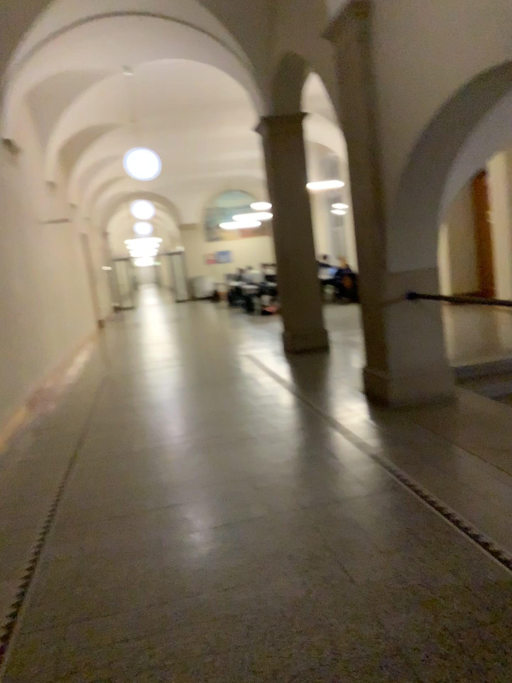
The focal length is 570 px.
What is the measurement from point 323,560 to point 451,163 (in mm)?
3144

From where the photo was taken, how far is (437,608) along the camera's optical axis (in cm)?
220

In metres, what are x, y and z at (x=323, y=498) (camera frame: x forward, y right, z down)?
(3.30, 0.39, 0.95)

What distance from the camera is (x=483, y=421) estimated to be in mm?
4289

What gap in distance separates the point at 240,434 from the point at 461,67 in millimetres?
3060

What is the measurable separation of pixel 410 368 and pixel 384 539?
2.36m

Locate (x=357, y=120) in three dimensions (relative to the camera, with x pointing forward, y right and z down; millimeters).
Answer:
(4852, 870, -1814)

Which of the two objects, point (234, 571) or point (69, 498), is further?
point (69, 498)

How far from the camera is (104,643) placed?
223 centimetres

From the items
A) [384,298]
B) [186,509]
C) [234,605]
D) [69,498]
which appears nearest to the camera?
[234,605]

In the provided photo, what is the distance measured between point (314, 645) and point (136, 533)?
136cm

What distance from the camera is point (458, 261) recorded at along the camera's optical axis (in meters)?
4.86

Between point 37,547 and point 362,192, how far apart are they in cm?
368

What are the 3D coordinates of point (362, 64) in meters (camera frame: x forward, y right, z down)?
(4.76, 0.90, -2.25)

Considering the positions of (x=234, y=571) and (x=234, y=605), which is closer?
(x=234, y=605)

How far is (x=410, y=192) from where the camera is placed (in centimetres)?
449

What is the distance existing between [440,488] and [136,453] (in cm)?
233

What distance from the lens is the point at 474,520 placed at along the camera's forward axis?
9.34ft

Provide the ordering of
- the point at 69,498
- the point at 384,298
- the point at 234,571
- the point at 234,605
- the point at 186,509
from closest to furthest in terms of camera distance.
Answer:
1. the point at 234,605
2. the point at 234,571
3. the point at 186,509
4. the point at 69,498
5. the point at 384,298

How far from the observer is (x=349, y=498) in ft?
10.7

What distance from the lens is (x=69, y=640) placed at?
2.27 meters

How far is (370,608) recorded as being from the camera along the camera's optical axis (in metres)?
2.25
